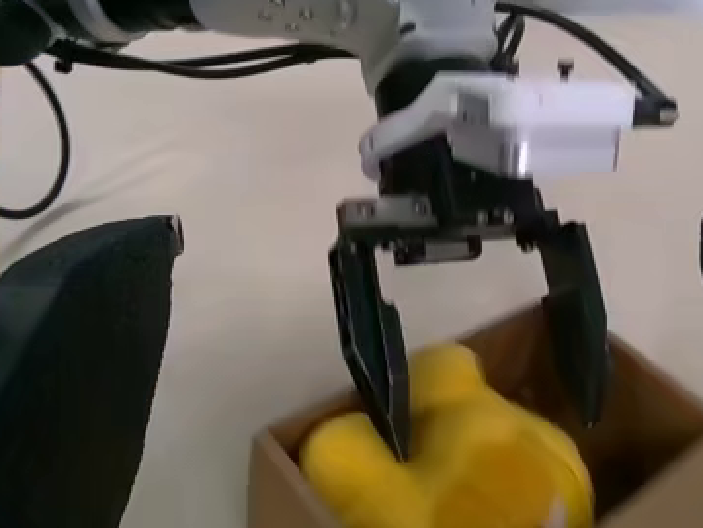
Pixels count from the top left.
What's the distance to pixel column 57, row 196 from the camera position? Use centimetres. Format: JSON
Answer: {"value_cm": 44.6}
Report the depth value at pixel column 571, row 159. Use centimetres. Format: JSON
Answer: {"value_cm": 22.3}
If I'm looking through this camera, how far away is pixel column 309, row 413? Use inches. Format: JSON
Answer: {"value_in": 10.4}
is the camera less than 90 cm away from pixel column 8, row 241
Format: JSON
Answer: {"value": true}
